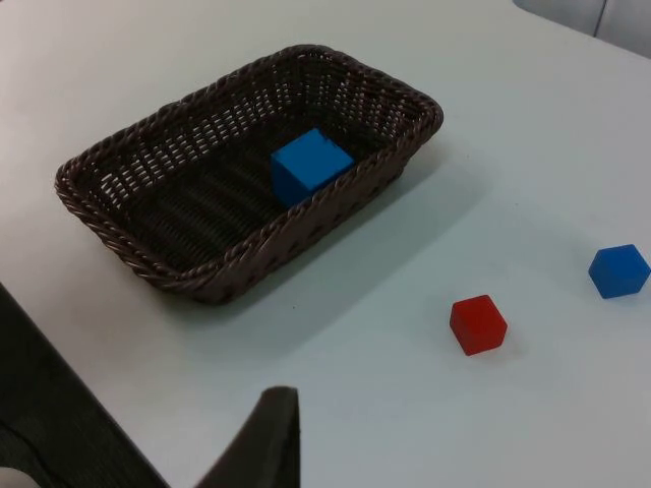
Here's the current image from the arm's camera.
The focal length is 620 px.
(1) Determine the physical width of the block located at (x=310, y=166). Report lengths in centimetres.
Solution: About 6.6 centimetres
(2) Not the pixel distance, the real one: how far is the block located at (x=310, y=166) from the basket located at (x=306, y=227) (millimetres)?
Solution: About 56 millimetres
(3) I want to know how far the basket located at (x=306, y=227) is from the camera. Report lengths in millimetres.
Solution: About 472 millimetres
